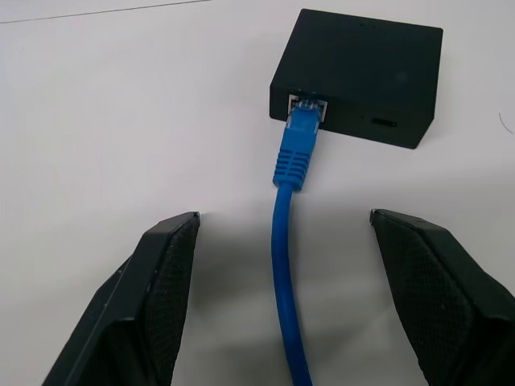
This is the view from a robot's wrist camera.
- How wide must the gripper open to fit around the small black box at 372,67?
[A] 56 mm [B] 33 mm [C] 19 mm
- [A] 56 mm
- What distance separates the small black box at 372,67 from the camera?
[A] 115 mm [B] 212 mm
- [A] 115 mm
